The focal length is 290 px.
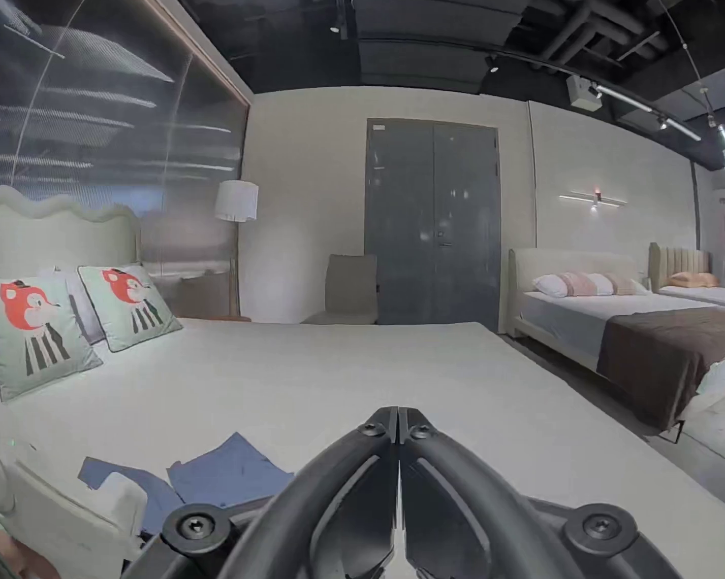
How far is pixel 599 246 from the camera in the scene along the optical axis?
2.67 metres

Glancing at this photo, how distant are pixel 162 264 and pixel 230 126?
168.5 cm

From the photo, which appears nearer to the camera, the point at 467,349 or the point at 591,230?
the point at 467,349

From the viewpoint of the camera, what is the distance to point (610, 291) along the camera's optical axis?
214.2cm

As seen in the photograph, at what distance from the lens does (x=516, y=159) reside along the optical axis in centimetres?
268.8

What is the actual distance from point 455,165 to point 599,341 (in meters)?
2.22

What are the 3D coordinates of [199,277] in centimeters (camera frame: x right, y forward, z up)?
(-142.8, 229.9, 9.5)

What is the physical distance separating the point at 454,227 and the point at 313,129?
1.85 metres

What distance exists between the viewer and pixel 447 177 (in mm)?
2772

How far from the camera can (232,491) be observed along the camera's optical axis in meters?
0.32

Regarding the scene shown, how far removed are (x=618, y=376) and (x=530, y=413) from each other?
125.4cm

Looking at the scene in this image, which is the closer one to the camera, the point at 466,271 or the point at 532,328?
the point at 532,328

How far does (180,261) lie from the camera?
6.594 feet

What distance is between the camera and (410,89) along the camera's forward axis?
267.1cm

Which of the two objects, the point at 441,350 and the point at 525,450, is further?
the point at 441,350

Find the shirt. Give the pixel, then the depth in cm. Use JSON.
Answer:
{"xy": [228, 469], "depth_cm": 37.0}

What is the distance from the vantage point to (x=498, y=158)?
2707 millimetres

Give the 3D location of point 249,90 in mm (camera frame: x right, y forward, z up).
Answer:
(-1361, 2618, 2205)
